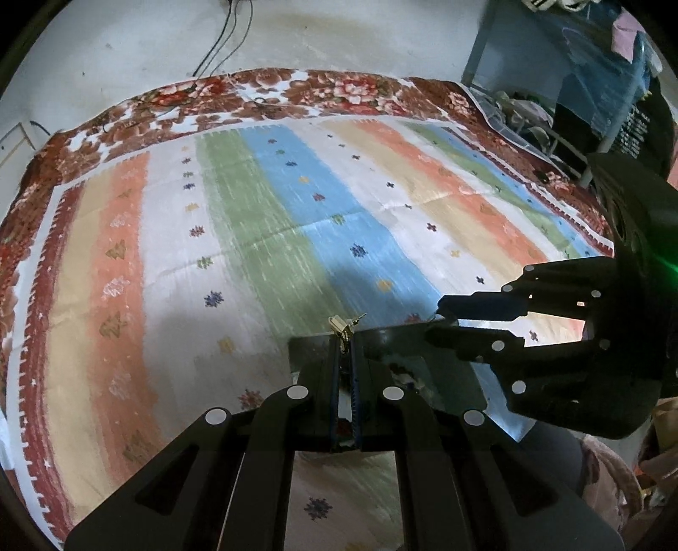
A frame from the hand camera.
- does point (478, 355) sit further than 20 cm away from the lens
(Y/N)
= N
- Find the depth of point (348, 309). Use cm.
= 28.5
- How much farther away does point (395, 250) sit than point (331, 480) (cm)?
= 18.6
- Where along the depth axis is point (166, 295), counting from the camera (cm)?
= 24.9
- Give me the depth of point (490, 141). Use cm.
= 86.5
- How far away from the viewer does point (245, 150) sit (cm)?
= 46.3
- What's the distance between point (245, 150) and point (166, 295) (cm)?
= 35.6
